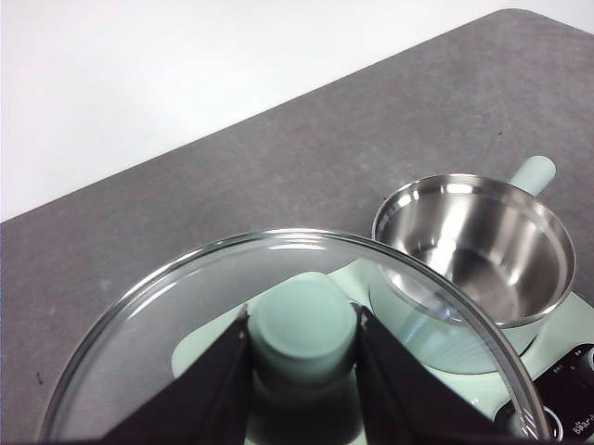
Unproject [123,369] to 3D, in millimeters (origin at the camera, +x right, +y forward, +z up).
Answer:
(-65, 154, -53)

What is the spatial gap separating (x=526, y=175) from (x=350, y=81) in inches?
16.91

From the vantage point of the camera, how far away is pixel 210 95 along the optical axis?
65.5 cm

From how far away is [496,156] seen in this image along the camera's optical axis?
2.016 ft

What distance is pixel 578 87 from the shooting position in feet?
2.312

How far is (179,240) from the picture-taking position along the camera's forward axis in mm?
558

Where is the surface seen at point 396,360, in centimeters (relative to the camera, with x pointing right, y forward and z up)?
(2.0, 8.9, -2.9)

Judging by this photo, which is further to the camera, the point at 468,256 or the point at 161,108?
the point at 161,108

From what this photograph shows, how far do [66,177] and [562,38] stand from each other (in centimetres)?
90.5

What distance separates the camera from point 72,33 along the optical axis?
0.505 metres

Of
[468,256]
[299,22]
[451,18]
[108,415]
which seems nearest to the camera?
[108,415]

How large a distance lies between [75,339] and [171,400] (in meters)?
0.469

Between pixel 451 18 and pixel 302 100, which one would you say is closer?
pixel 302 100

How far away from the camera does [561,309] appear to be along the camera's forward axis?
392mm

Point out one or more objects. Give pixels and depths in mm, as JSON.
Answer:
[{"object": "lid", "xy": [289, 335], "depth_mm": 100}, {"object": "small mint-green knob", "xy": [304, 326], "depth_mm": 102}]

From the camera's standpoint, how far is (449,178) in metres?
0.381

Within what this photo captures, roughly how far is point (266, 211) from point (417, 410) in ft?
1.683

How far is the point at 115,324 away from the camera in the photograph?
0.521 feet
